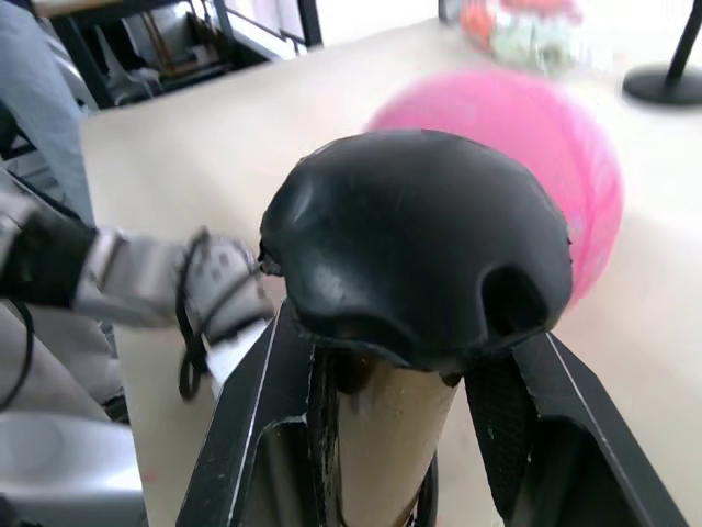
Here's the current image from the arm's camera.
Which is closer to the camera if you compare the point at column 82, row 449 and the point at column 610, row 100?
the point at column 82, row 449
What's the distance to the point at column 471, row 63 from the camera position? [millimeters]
roughly 644 mm
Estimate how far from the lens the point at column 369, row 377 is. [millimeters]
roughly 71 mm
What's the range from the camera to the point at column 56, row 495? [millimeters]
roughly 364 mm
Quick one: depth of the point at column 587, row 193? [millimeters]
roughly 215 mm
